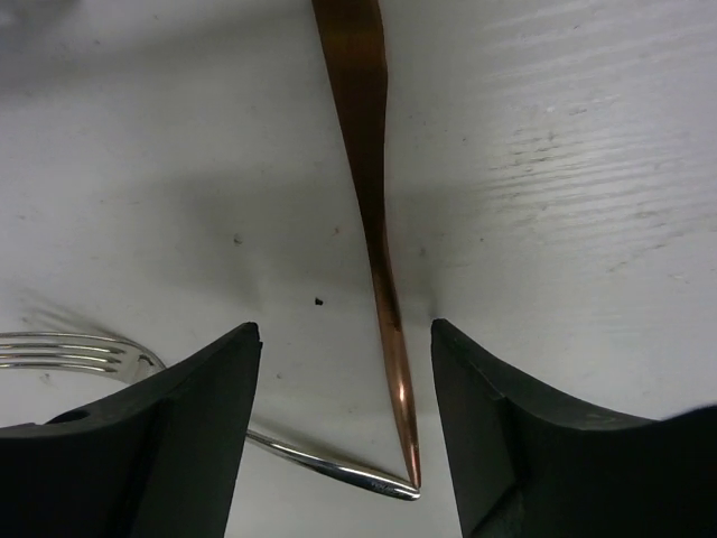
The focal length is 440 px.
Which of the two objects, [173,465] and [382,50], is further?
[382,50]

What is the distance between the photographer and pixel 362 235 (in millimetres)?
135

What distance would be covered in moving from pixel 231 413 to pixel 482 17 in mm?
113

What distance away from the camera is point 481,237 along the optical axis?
0.131 meters

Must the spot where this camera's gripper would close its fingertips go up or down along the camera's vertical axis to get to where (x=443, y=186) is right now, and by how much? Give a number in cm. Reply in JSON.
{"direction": "up", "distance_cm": 4.3}

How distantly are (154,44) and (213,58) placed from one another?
0.015m

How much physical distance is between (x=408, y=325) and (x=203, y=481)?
83 mm

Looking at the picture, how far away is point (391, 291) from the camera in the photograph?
145mm

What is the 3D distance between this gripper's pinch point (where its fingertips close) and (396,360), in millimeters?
26

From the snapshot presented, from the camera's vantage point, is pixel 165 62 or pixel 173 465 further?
pixel 165 62

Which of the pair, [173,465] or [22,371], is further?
[22,371]

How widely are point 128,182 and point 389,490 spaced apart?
18.0 centimetres

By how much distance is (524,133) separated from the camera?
0.113 meters

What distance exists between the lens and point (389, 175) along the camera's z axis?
0.123 meters

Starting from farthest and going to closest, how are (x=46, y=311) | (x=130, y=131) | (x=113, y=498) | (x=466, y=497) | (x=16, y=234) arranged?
(x=46, y=311) → (x=16, y=234) → (x=130, y=131) → (x=466, y=497) → (x=113, y=498)

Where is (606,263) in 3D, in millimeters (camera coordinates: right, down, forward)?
(74, -2, 132)

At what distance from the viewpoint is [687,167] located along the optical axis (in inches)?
4.45

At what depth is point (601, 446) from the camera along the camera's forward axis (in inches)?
1.73

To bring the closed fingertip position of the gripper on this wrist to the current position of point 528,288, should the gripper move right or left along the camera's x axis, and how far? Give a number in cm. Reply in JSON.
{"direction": "right", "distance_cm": 5.8}

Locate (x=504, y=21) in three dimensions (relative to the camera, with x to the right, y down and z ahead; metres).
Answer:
(0.032, -0.056, 0.098)

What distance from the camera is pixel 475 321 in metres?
0.151

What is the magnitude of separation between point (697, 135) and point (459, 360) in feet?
0.267

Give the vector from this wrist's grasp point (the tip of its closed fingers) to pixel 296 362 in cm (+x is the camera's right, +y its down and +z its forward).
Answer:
(-2.0, 1.6, 2.3)

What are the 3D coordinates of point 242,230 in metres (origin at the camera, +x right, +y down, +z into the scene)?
(-0.037, -0.013, 0.138)

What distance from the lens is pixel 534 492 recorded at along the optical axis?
0.061 metres

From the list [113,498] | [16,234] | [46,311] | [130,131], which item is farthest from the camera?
[46,311]

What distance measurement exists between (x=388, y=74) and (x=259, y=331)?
0.328 feet
